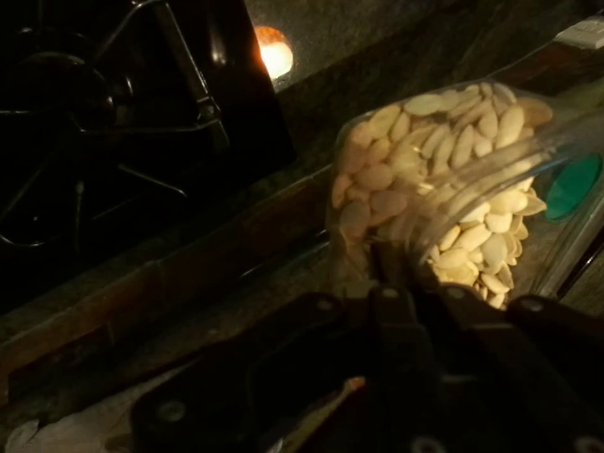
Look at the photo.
> How far off is pixel (0, 389) from whoever took this picture? Answer in a sentence.
In camera coordinates, pixel (0, 389) has a depth of 441 mm.
> Who's farther from the camera here, pixel (487, 171) or pixel (555, 404)? Answer in a sentence.
Of pixel (487, 171) and pixel (555, 404), the one sitting further away is pixel (487, 171).
> I'd like to know the distance between pixel (487, 171) and pixel (0, 389). Answer in a sentence.
Measured in 3D, the distance from pixel (487, 171) to pixel (0, 389) is 481 mm.
> What's the z-distance of pixel (462, 194) from the camera? Answer in a sentence.
The depth of pixel (462, 194) is 160 mm.
